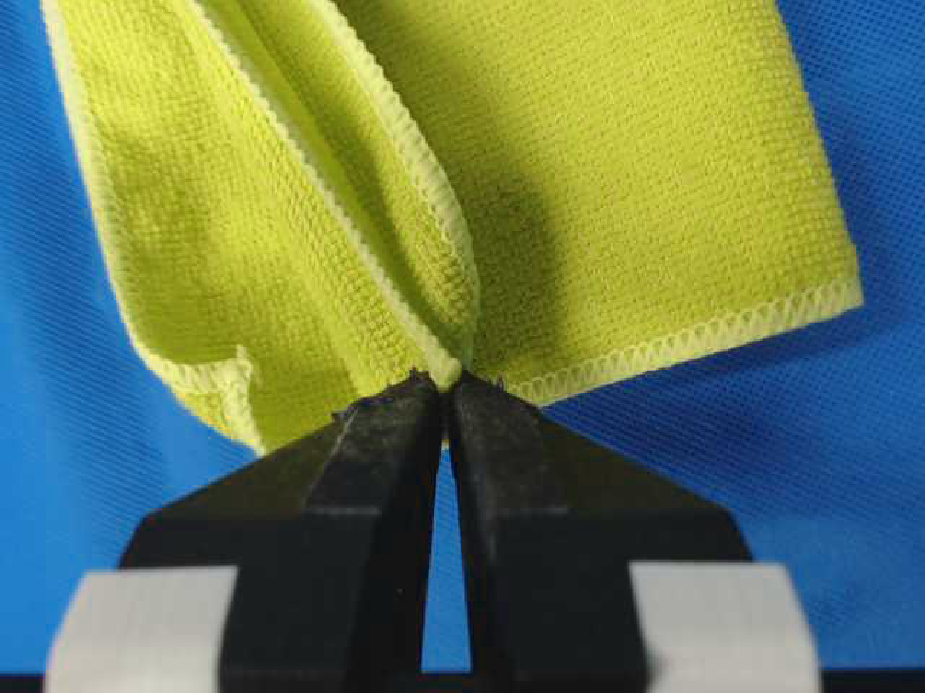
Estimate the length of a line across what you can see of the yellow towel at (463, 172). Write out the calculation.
Physical span ≈ 13.8 cm
Edge pixels: (100, 234), (811, 114)
Span in the image = √((811 − 100)² + (234 − 114)²) = 721 px
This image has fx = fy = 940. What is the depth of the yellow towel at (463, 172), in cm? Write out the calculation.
Distance = focal length × physical span ÷ span in the image = 940 × 13.8 ÷ 721 = 18.0 cm
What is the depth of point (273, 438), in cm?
18.2
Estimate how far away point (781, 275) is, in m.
0.174
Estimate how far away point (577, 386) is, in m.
0.181
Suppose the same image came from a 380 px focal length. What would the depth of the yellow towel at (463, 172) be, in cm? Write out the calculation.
Distance = focal length × physical span ÷ span in the image = 380 × 13.8 ÷ 721 = 7.3 cm
